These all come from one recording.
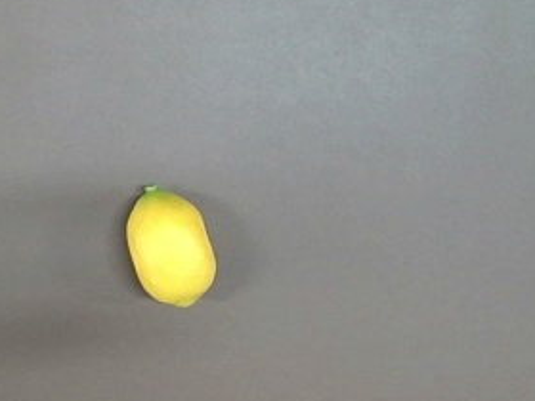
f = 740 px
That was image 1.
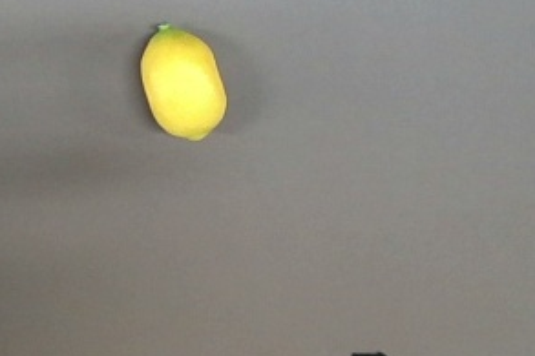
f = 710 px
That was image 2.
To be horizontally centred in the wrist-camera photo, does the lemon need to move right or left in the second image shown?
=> right
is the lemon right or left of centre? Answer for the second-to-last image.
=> left
